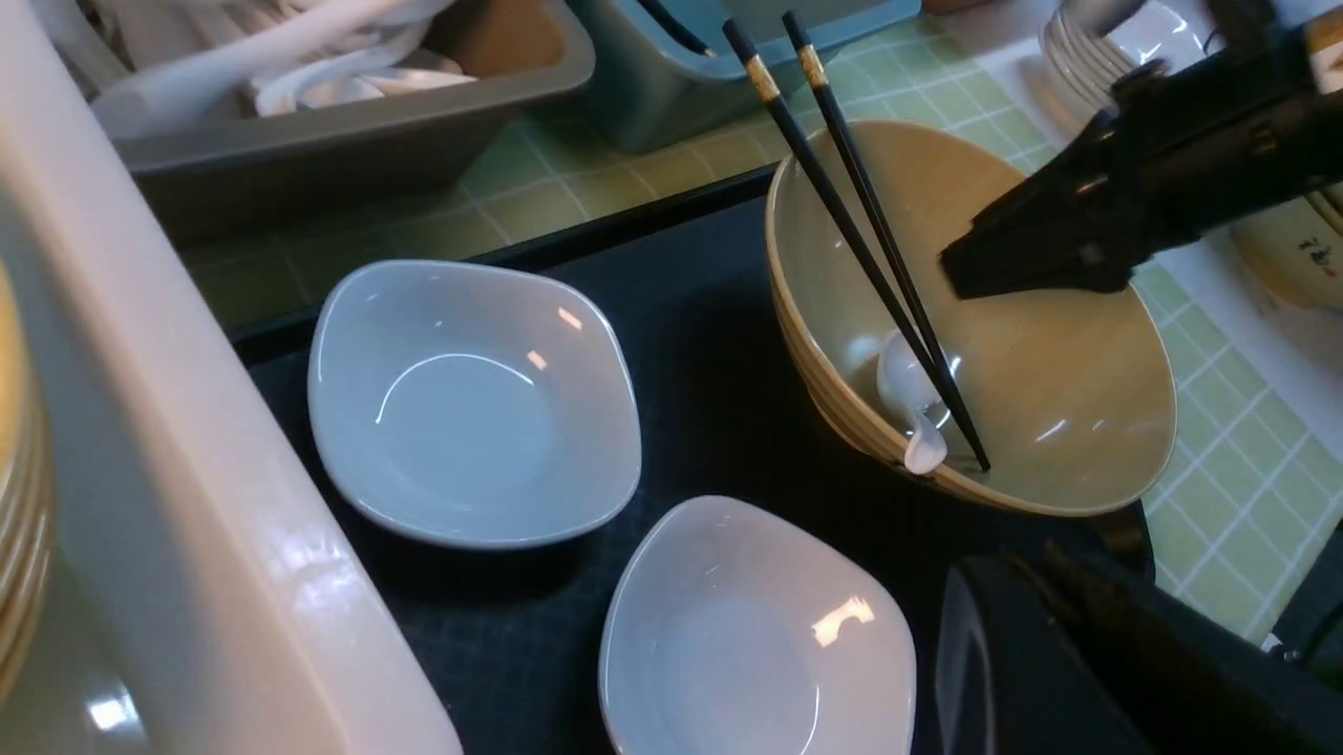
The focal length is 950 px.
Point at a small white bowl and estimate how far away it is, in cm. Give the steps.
Pixel: (473, 410)
Edges: (310, 405), (635, 405)
Size in the image = 635 − 310 = 325 px
True size ≈ 12.6 cm
Depth = focal length × true size / size in the image = 950 × 12.6 / 325 = 36.8 cm
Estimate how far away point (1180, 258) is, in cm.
72.1
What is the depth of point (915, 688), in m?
0.376
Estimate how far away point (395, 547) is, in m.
0.352
